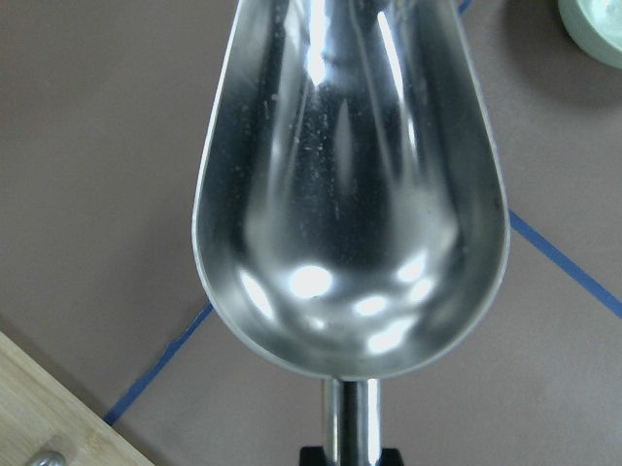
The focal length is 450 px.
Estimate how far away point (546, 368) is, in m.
0.36
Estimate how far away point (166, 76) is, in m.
0.37
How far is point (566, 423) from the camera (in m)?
0.36
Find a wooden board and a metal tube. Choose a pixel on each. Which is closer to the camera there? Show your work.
Wooden board: at (42, 416), depth ≈ 34.7 cm
Metal tube: at (353, 442), depth ≈ 12.4 cm
Depths: 12.4 < 34.7
Answer: metal tube
